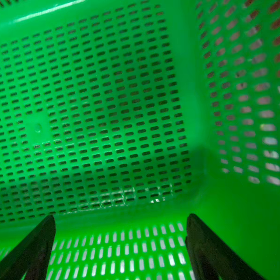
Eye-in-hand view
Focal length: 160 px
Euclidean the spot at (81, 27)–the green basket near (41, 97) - 3.4 inches.
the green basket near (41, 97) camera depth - 6.7 inches.
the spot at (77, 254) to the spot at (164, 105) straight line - 7.3 inches.
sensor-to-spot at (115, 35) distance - 6.7 inches.
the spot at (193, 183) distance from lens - 7.6 inches.
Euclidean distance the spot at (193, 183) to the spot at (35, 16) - 10.0 inches.
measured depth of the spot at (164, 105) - 7.1 inches.
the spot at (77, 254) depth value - 6.8 inches.
